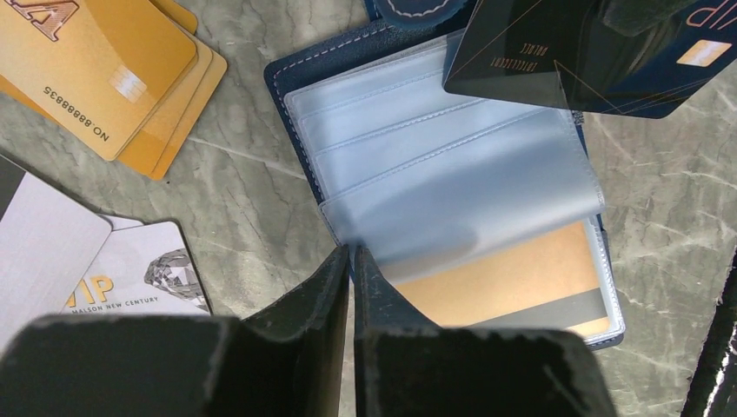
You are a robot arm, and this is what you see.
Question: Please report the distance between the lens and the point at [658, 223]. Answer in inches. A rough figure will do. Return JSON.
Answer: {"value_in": 6}

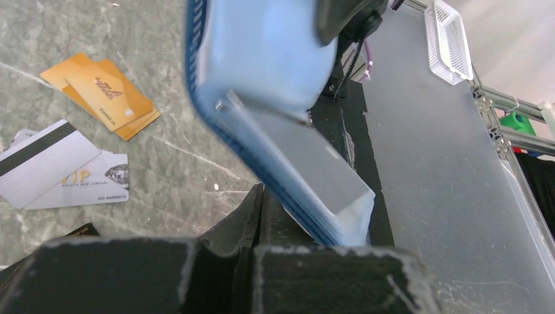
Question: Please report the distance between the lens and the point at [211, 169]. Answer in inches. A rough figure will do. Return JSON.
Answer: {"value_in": 14}

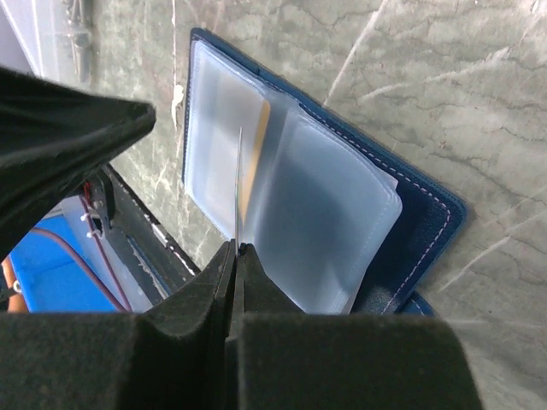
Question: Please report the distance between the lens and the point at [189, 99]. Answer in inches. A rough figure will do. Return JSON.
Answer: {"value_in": 8}

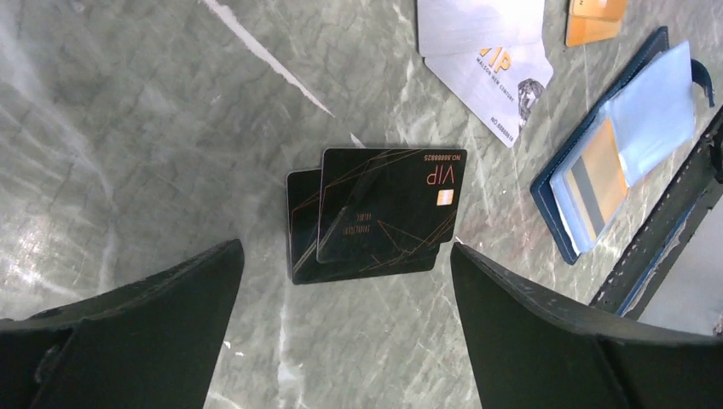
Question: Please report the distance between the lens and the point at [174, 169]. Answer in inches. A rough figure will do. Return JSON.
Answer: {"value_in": 5}

